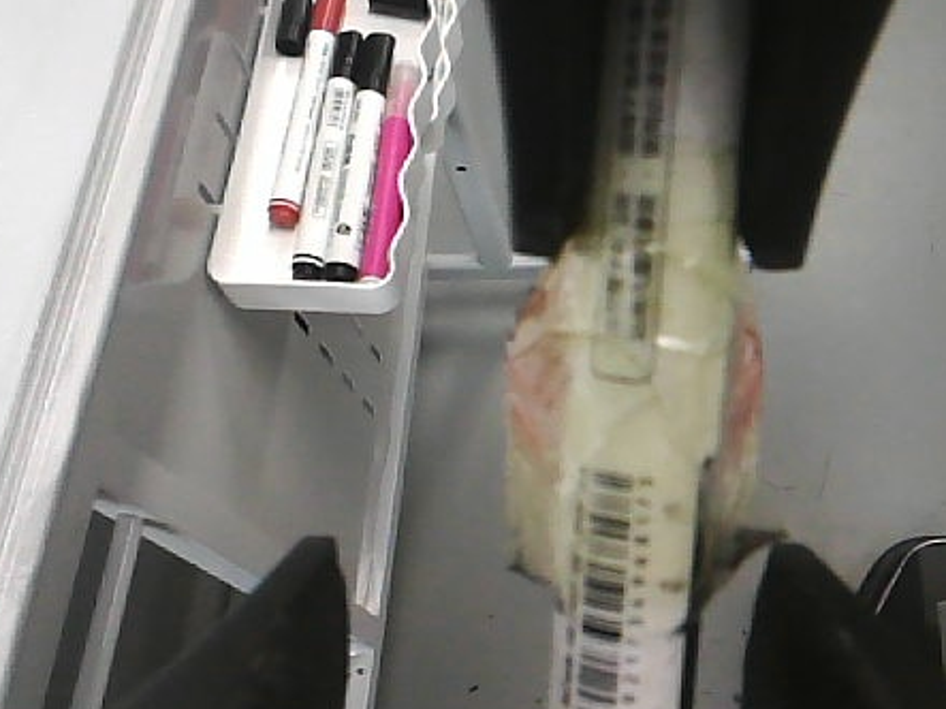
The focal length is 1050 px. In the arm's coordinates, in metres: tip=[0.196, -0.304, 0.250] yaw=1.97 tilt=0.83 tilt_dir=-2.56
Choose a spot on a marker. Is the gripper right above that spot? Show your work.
Marker: pixel (616, 658)
Where the gripper would land: (546, 615)
Offset right in the image: about 0.009 m
Offset up in the image: about -0.007 m
Image right, in the arm's axes = (cos(yaw), sin(yaw)) = (cos(1.97), sin(1.97)) = (-0.389, 0.921)
Image up, in the arm's axes = (-sin(yaw), cos(yaw)) = (-0.921, -0.389)
Move = offset right * image right + offset up * image up = 0.009 * (-0.389, 0.921) + (-0.007) * (-0.921, -0.389) = (0.003, 0.011) m
Goal = tip + move = (0.196, -0.304) + (0.003, 0.011) = (0.199, -0.293) m
Distance to move = sqrt(0.003^2 + 0.011^2) = 0.011 m
Lined up (within 0.02 m)? 0.011 < 0.02, so yes
